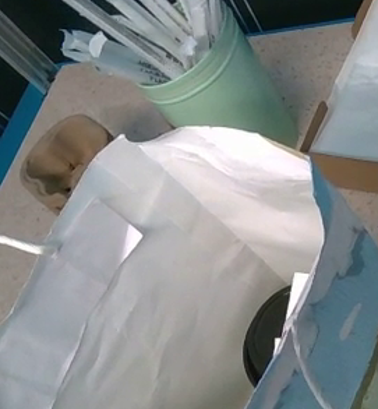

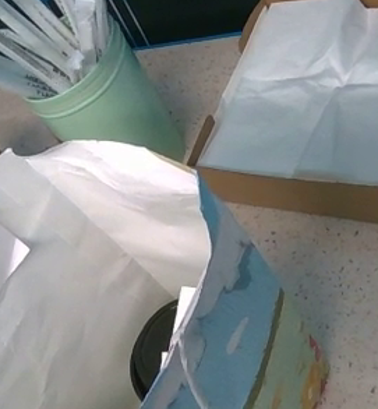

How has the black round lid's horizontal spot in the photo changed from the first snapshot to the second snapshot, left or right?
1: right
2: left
2
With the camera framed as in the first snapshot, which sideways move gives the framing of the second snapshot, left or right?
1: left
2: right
2
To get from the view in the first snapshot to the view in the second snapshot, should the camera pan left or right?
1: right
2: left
1
